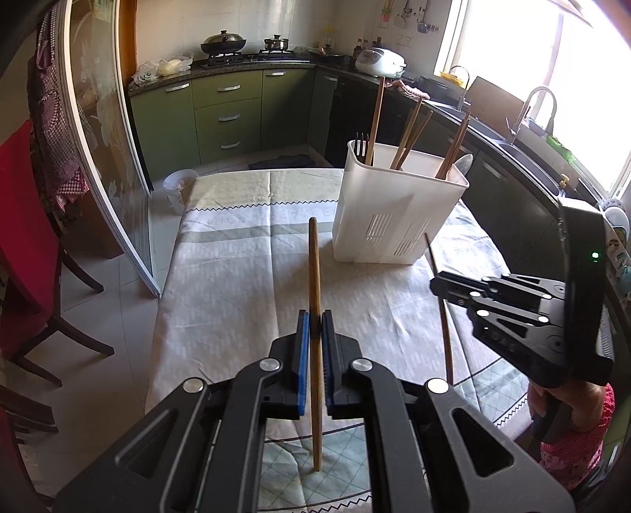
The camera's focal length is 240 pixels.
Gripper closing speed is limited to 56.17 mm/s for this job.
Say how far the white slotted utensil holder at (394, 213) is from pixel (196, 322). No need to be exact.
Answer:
262mm
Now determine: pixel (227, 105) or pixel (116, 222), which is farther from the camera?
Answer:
Pixel (227, 105)
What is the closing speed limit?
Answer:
56.17 mm/s
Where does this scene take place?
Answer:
It is in a kitchen, at a table with a light patterned tablecloth.
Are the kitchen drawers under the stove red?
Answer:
No, they are green.
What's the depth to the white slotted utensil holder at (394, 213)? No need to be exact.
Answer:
260mm
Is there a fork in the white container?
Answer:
Yes, there is.
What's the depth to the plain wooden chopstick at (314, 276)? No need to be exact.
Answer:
133mm
